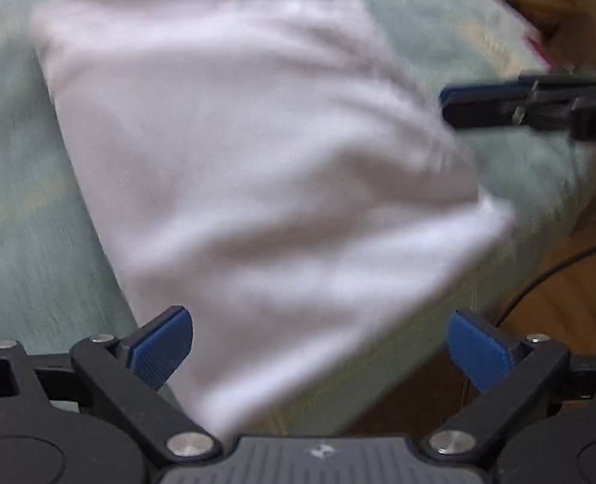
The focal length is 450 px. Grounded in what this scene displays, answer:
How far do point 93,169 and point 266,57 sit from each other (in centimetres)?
13.6

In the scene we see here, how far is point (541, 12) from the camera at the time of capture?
928 mm

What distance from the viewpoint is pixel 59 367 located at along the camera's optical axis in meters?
0.086

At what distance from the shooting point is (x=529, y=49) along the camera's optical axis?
1.607 ft

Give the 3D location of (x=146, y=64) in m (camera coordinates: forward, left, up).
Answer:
(0.240, 0.092, 0.104)

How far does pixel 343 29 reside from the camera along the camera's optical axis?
0.306 metres

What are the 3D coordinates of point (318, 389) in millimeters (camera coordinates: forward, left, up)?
(189, -8, -65)

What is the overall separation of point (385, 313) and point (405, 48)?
25.9cm

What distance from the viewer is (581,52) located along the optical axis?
1.172 meters

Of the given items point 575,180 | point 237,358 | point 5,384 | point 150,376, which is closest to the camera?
point 5,384

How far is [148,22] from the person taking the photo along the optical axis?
0.867 ft

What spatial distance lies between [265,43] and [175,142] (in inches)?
4.28

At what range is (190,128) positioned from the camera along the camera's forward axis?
226 millimetres

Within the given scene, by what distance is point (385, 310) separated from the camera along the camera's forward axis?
215mm

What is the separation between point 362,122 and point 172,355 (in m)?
0.192

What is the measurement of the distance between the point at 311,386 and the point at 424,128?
0.185m

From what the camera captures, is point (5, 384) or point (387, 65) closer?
point (5, 384)

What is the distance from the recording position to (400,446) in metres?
0.062

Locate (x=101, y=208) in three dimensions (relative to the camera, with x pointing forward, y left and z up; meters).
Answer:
(0.190, 0.090, 0.014)

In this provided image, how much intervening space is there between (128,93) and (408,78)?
0.202 metres

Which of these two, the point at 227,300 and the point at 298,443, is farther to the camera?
the point at 227,300

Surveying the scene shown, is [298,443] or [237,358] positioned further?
[237,358]

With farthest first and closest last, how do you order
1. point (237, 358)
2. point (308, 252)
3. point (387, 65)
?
point (387, 65) → point (308, 252) → point (237, 358)
